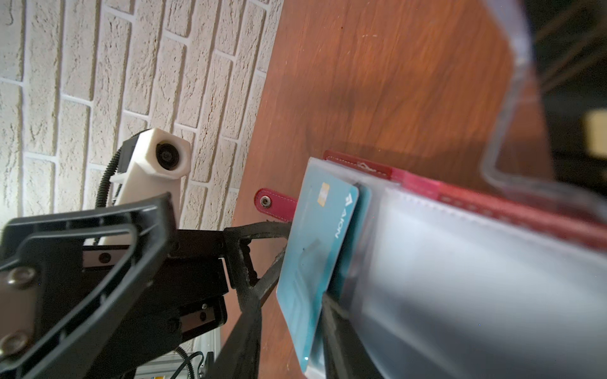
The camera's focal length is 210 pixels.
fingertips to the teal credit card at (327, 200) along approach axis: 2.7cm
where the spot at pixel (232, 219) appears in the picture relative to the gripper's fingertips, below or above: above
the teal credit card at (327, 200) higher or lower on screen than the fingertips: higher
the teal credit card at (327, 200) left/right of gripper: right
